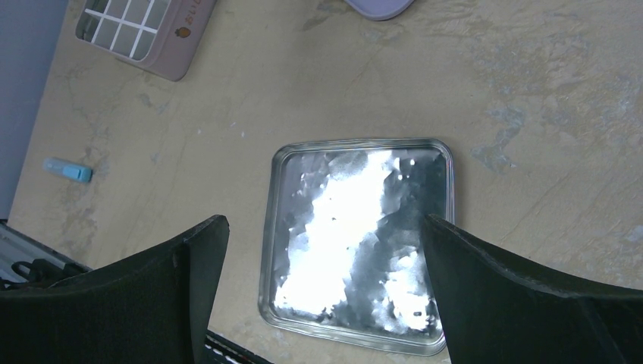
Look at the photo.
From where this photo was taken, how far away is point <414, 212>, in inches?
11.7 in

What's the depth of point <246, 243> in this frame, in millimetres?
373 mm

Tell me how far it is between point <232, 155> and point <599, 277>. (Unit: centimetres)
36.9 cm

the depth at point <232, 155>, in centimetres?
39.8 cm

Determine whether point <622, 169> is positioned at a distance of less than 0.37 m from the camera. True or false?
true

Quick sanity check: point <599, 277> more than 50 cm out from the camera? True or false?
false

